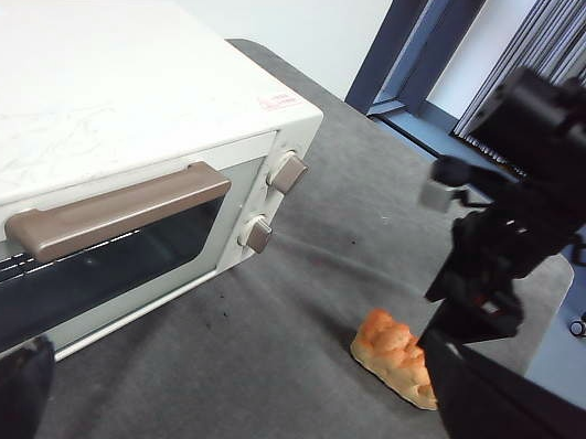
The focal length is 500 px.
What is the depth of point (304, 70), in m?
1.315
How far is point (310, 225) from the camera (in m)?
0.656
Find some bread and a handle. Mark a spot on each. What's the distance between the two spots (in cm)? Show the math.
Bread: at (383, 348), depth ~ 48.2 cm
Handle: at (52, 233), depth ~ 23.6 cm
Gap in the image plane ~ 25.2 cm
Depth gap = 48.2 - 23.6 = 24.6 cm
Total distance = sqrt(gap in the image plane**2 + depth gap**2) = sqrt(25.2**2 + 24.6**2) = 35.2 cm
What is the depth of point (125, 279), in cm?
39.4
